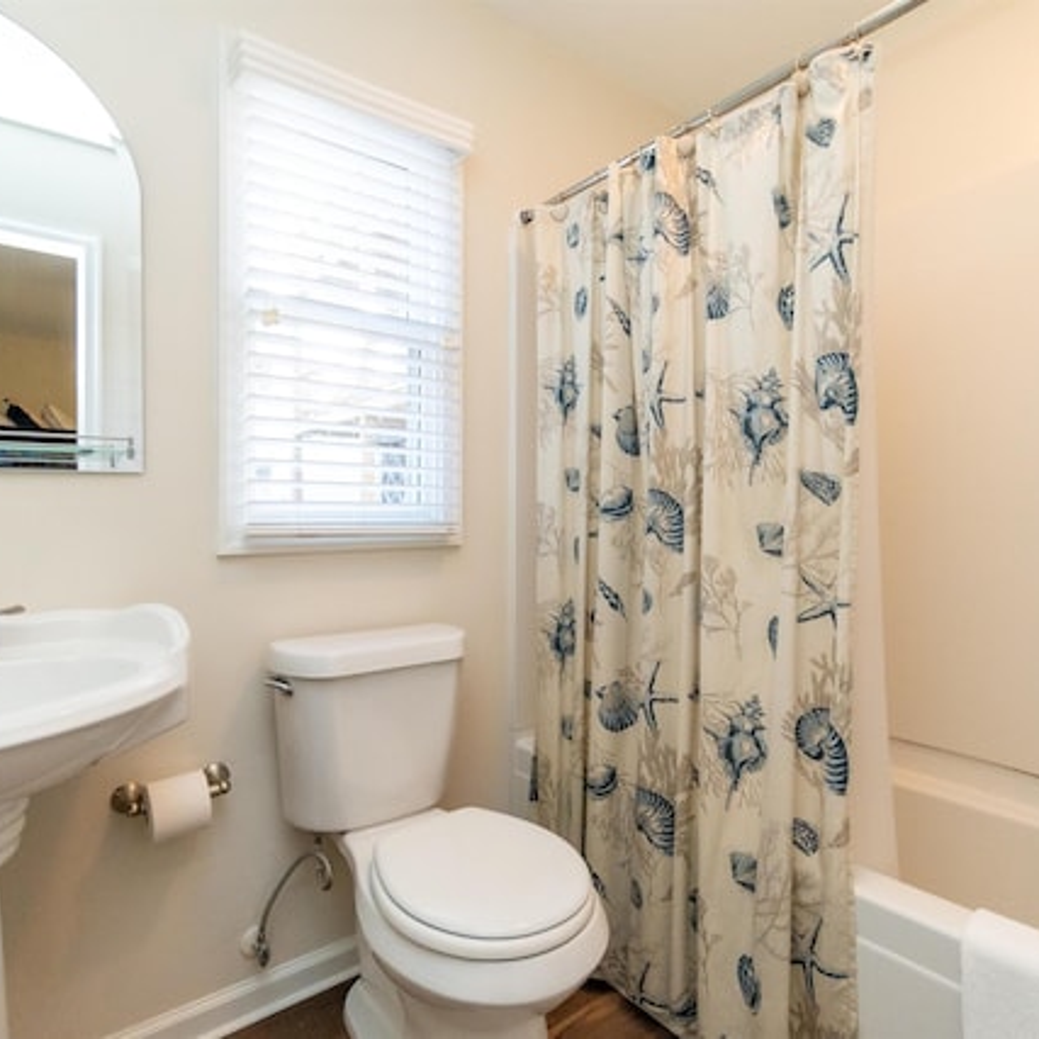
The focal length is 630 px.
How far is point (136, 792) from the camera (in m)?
1.194
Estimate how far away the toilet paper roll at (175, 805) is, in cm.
118.0
